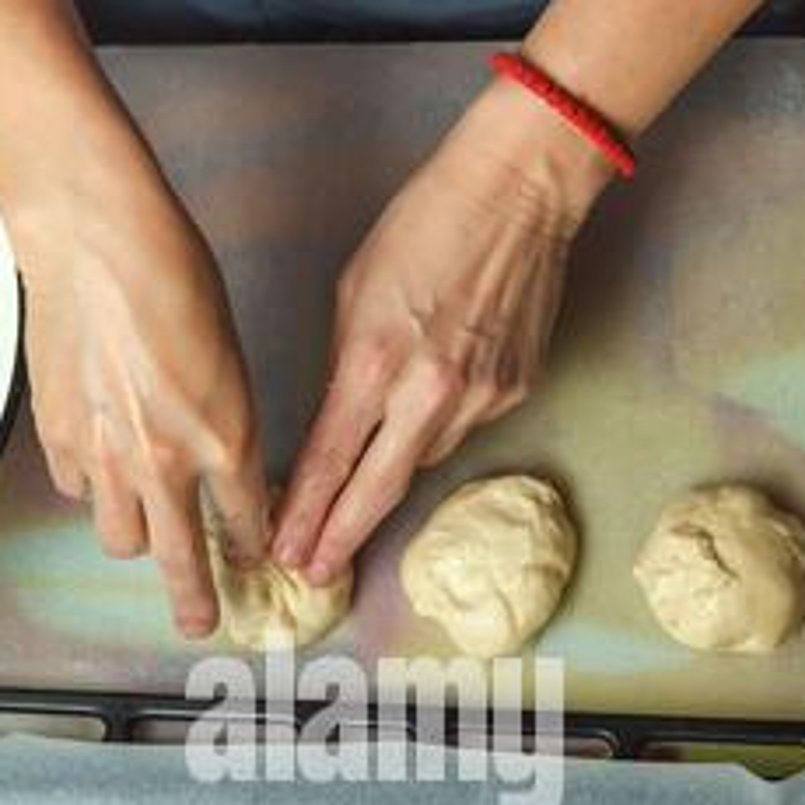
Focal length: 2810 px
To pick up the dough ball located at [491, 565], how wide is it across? approximately 6 centimeters
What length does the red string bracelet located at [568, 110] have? approximately 6 centimeters
